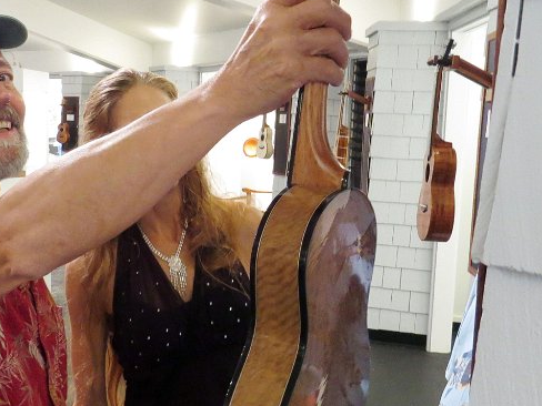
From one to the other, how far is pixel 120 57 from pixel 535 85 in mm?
8441

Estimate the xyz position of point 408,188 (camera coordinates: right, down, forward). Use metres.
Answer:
(1.00, -0.11, 5.25)

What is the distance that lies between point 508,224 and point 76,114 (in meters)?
11.0

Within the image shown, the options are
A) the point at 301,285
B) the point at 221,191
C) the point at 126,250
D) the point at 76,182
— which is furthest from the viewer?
the point at 221,191

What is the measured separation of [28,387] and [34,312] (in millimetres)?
120

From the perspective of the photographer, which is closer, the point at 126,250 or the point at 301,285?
the point at 301,285

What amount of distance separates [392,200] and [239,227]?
12.9ft

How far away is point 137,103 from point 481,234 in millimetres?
968

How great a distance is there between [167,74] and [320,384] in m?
8.46

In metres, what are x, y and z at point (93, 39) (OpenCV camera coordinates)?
(-2.08, -1.91, 8.07)

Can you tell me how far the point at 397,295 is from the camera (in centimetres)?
532

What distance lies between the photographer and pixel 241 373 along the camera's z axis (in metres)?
0.59

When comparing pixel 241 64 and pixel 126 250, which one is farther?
pixel 126 250

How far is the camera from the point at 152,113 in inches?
26.7

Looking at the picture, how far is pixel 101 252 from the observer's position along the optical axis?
1342 millimetres

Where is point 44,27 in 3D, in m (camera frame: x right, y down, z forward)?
(-2.45, -1.90, 7.44)

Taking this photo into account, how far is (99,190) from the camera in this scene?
67cm

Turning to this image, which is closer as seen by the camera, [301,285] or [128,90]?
[301,285]

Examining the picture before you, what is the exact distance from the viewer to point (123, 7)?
7.23m

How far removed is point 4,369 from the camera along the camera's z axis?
88 cm

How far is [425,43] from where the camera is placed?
4.98m

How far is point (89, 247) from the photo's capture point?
70 centimetres

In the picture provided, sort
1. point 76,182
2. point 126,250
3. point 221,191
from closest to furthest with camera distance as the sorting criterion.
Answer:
point 76,182
point 126,250
point 221,191
